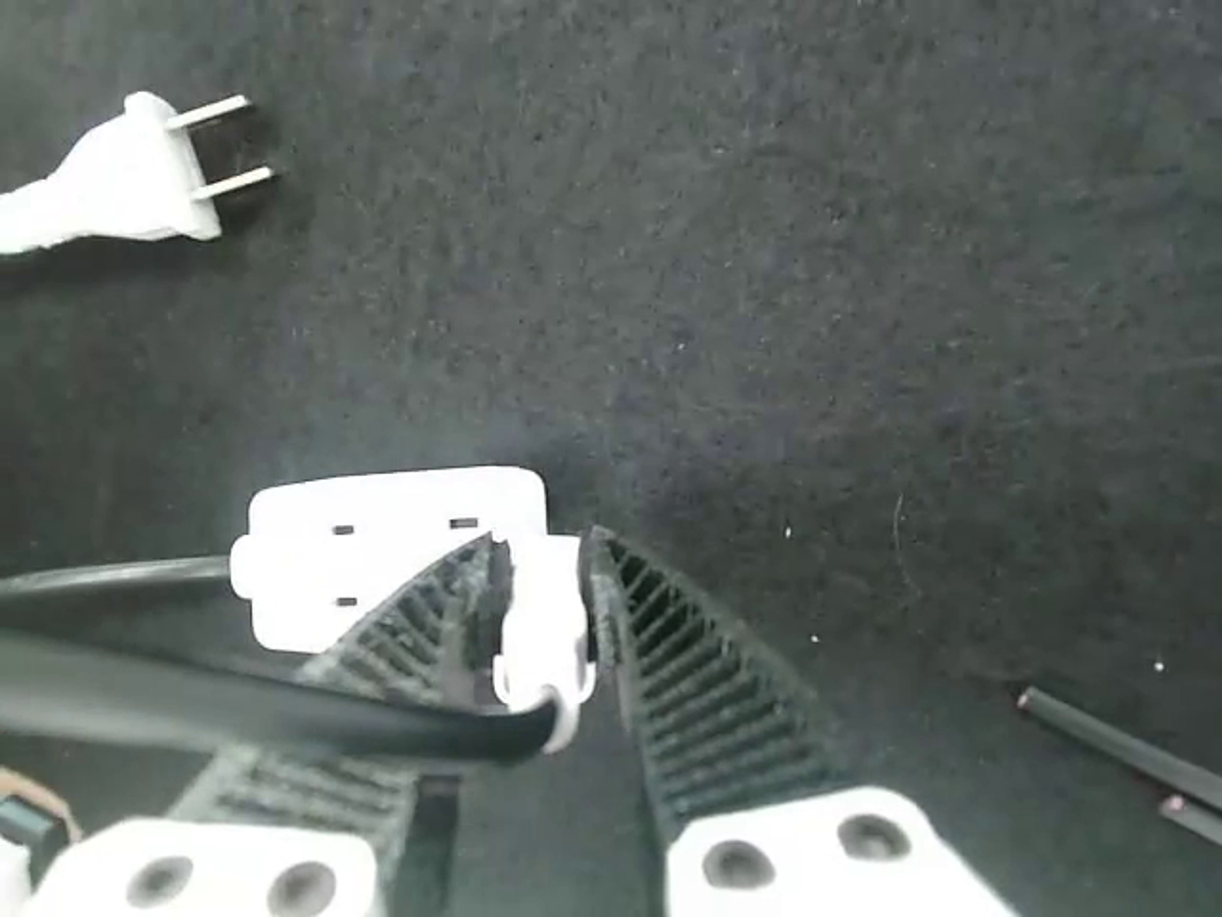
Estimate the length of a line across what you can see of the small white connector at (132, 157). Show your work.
Real size ~ 2.4 cm
Edge pixels: (128, 97), (138, 240)
Size in the image = sqrt((138 - 128)**2 + (240 - 97)**2) = 143 px
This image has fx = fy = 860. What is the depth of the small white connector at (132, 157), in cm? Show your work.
Distance = focal length * real size / size in the image = 860 * 2.4 / 143 = 14.4 cm
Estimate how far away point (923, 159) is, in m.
0.142
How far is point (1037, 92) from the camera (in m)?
0.139
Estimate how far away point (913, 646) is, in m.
0.149
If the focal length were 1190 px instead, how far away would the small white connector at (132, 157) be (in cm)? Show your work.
Distance = focal length * real size / size in the image = 1190 * 2.4 / 143 = 20.0 cm
